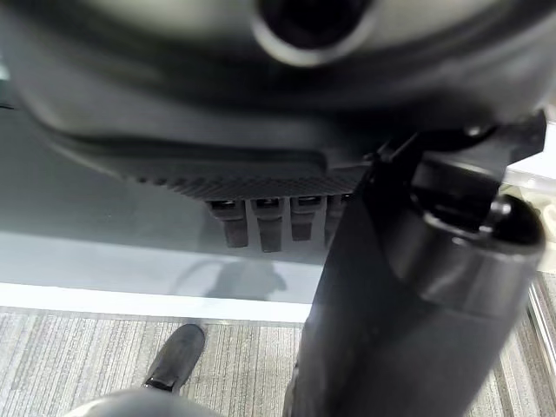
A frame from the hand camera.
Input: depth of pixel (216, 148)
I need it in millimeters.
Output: 61 mm
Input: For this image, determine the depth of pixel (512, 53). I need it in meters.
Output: 0.042 m
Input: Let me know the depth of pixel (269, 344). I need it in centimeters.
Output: 53.3 cm
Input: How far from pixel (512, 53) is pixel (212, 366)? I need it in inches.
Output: 22.7 in
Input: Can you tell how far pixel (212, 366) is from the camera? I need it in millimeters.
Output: 496 mm
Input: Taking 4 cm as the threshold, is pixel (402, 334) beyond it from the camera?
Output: yes
